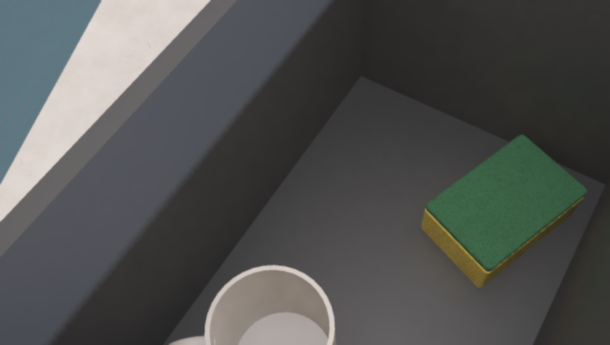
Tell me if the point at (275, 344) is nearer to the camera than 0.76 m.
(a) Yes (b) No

a

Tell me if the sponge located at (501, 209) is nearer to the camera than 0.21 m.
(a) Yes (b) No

b

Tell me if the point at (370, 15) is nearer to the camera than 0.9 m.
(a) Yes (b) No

a

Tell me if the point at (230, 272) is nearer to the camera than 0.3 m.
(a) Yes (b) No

b

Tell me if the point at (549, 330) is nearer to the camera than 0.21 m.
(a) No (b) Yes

a

